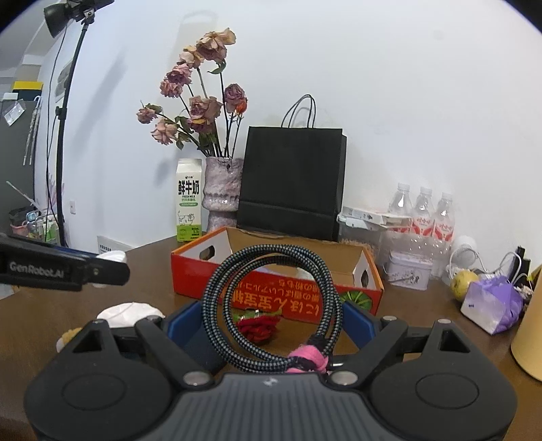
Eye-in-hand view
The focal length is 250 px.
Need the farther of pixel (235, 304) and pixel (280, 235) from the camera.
pixel (280, 235)
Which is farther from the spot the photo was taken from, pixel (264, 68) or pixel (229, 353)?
pixel (264, 68)
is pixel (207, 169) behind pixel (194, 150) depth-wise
No
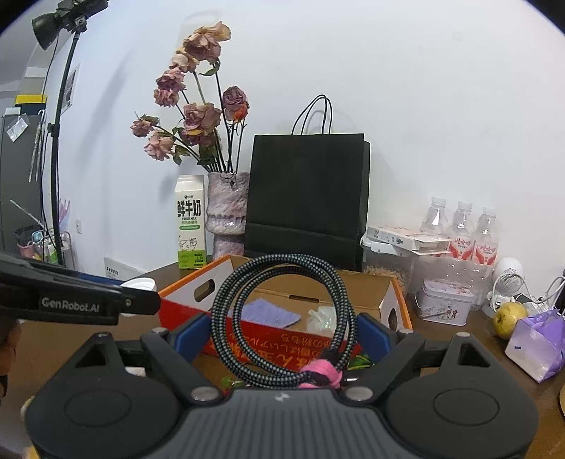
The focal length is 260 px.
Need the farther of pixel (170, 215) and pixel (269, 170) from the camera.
pixel (170, 215)
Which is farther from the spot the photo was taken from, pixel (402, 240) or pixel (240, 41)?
pixel (240, 41)
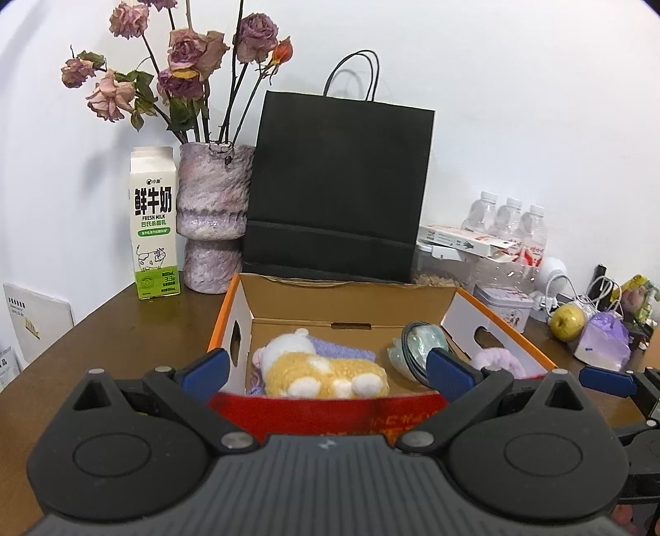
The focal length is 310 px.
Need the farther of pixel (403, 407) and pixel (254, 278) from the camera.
pixel (254, 278)
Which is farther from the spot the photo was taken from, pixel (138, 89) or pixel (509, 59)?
pixel (509, 59)
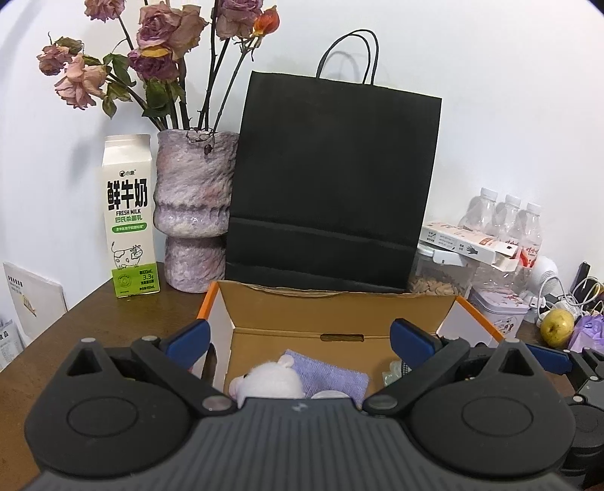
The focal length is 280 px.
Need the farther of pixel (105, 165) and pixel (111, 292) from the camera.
pixel (111, 292)
